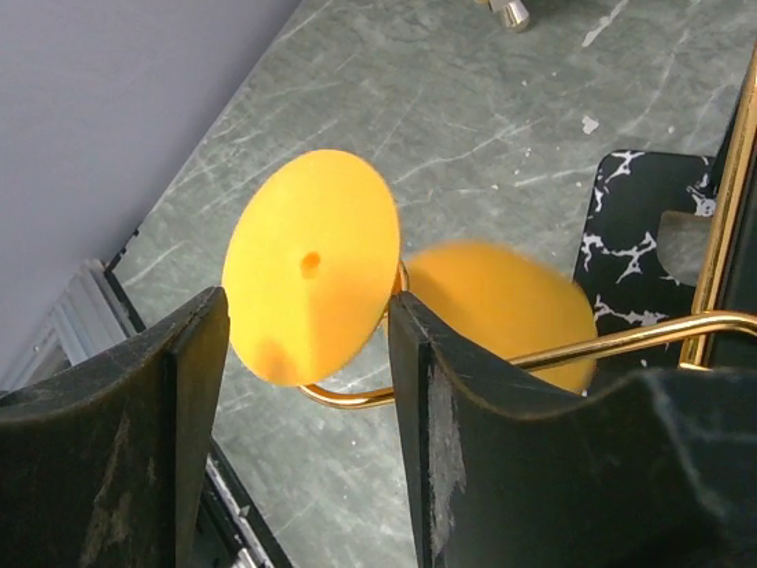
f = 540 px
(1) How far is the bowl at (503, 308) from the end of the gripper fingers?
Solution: approx. 11.9 centimeters
